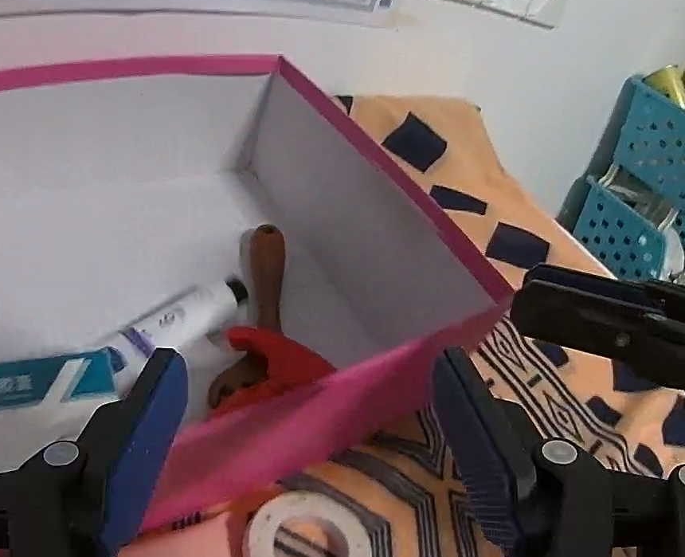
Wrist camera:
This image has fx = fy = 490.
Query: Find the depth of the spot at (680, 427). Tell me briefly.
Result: Estimated at 32.2 cm.
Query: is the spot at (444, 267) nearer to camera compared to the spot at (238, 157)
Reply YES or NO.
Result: YES.
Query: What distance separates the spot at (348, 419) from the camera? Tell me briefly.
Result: Depth: 20.3 cm.
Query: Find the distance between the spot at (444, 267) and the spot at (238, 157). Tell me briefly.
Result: Roughly 20.3 cm.
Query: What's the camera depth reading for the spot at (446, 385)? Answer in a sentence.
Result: I'd estimate 10.7 cm.
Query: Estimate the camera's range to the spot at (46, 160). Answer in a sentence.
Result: It's 27.4 cm away.
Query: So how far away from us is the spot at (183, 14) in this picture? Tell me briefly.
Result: Somewhere near 30.4 cm.
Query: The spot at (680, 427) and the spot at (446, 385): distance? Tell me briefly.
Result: Looks like 34.9 cm.
